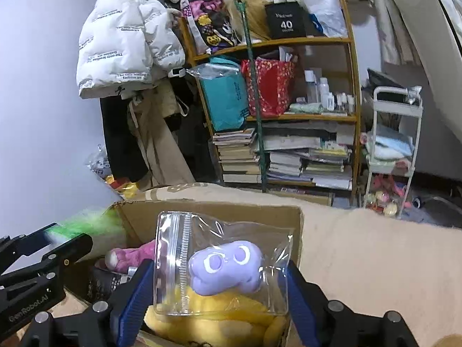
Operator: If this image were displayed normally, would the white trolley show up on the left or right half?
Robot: Right
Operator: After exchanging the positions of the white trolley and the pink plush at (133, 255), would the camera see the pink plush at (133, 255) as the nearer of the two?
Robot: No
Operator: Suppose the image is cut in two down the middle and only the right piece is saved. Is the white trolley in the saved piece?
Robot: Yes
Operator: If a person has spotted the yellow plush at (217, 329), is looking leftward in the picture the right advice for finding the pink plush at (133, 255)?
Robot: Yes
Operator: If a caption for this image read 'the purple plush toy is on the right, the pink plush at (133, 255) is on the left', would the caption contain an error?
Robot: No
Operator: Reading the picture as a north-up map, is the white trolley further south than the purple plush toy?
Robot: No
